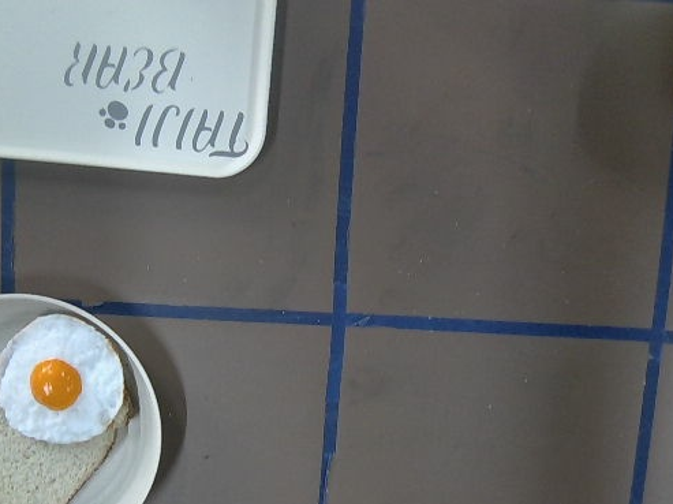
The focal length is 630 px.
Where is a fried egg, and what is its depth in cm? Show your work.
Pixel: (59, 368)
Edge pixels: (60, 314), (60, 443)
Span in the image = 443 - 314 = 129 px
True span ~ 9.1 cm
Depth = focal length * true span / span in the image = 630 * 9.1 / 129 = 44.4 cm
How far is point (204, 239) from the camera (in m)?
0.459
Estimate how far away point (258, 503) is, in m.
0.483
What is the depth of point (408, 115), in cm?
44.9
